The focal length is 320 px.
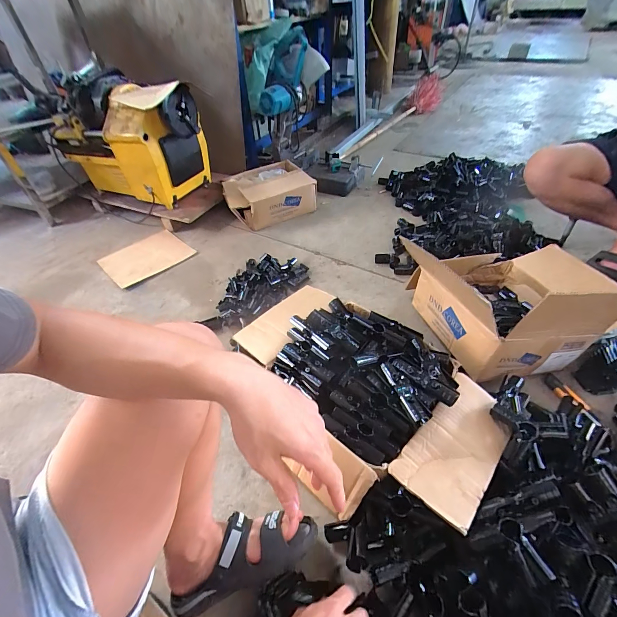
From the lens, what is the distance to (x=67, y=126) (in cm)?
133.3

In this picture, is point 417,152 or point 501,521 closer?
point 501,521

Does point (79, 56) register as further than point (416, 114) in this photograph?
No

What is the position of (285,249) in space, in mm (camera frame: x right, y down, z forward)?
(-90, -227, 1233)

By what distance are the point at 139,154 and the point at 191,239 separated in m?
0.36

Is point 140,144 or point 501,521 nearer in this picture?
point 501,521

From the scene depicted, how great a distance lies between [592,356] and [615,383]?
7.2 cm

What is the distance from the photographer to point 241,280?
41.08 inches

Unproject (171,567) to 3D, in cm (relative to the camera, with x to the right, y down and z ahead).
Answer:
(-21.6, 40.9, 50.2)

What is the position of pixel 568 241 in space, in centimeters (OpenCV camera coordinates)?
(102.2, -26.2, 124.7)

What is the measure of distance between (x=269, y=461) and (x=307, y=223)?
118.1 centimetres

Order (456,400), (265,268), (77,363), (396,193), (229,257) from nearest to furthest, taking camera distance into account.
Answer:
1. (77,363)
2. (456,400)
3. (265,268)
4. (229,257)
5. (396,193)

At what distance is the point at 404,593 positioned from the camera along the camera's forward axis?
49.4cm

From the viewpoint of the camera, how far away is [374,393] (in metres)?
0.59

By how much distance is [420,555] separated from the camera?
0.52 meters

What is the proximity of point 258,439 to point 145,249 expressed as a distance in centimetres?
128.3

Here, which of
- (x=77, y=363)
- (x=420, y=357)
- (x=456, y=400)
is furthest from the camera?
(x=420, y=357)

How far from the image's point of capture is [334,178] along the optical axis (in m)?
1.47

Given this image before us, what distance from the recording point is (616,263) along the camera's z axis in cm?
100.4

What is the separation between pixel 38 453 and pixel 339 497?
808mm

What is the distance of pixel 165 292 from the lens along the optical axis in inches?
44.63

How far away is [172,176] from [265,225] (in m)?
0.45

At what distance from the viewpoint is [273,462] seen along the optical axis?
284 millimetres
